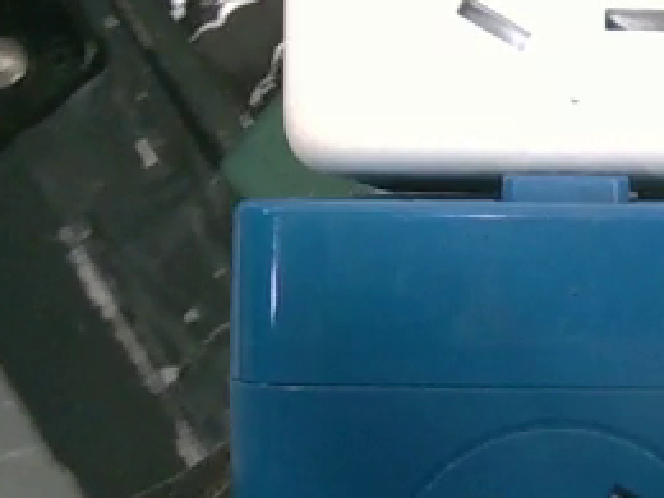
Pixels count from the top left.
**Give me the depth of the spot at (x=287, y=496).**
about 101 millimeters

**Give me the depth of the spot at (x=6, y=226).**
about 468 millimeters

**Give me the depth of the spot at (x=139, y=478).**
about 439 millimeters

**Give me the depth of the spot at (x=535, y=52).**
about 102 millimeters

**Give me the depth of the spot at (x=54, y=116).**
about 462 millimeters

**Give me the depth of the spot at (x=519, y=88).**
about 102 millimeters

